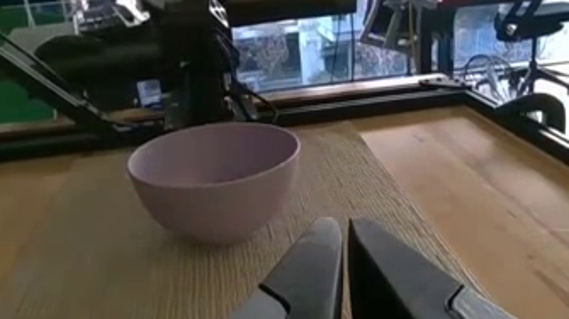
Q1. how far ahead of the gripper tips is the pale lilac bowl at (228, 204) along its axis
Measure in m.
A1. 0.287 meters more.

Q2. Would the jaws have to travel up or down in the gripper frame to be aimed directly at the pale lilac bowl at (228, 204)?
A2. The gripper should go down.

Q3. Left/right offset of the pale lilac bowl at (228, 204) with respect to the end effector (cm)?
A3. My estimate is 6.2 centimeters to the left.

